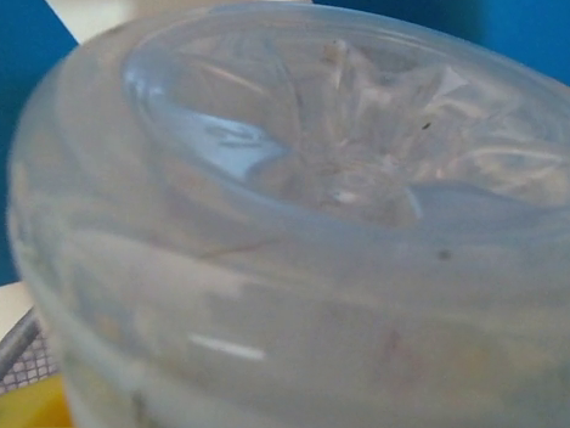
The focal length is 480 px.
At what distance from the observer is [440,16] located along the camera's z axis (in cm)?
24.2

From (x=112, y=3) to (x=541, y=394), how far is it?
0.244 m

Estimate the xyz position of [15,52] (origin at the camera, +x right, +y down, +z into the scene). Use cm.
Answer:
(-14.2, -8.5, 25.5)

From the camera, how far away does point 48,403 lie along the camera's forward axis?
2.78 inches

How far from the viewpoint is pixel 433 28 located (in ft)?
0.813

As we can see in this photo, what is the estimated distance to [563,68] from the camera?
0.880ft

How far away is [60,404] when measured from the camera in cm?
7.1

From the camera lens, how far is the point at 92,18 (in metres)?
0.241

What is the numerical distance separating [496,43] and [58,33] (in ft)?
0.768

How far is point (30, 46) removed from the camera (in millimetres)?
253

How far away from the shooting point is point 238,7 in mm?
230

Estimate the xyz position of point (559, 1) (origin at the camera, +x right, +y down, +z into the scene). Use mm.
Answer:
(144, -111, 236)

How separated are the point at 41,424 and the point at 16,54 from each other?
0.809 feet

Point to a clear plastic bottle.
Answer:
[351, 218]
